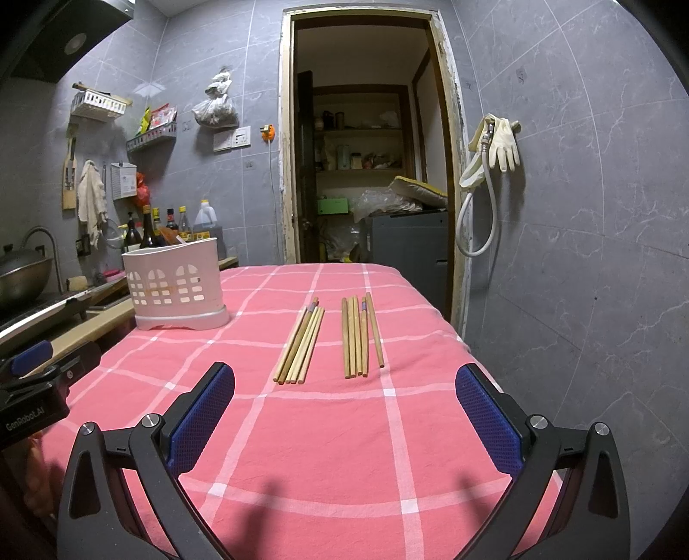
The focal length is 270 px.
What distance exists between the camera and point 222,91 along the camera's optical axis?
783 mm

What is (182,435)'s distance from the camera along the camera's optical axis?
62 millimetres

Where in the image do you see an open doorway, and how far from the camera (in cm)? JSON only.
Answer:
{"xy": [366, 172], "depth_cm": 216.6}

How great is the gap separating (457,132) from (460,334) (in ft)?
2.945

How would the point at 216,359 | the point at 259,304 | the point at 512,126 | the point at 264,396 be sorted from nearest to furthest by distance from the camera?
the point at 264,396 → the point at 216,359 → the point at 259,304 → the point at 512,126

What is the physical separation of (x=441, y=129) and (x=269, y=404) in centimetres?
180.1

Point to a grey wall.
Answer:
(581,259)

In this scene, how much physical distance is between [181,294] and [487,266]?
108.4 centimetres

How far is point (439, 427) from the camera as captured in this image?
16.1 cm

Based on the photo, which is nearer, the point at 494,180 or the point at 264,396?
the point at 264,396

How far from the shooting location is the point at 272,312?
16.06 inches

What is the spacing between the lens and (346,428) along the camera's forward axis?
0.170 meters

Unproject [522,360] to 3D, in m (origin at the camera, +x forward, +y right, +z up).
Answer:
(0.747, 0.633, -0.255)

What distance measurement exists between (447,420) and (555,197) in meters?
0.739

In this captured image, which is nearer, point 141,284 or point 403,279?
point 141,284

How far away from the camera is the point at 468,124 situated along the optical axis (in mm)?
863

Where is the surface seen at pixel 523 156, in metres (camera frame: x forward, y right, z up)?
(0.652, 0.607, 0.439)

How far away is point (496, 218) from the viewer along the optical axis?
2.821 feet

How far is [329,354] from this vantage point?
0.918ft
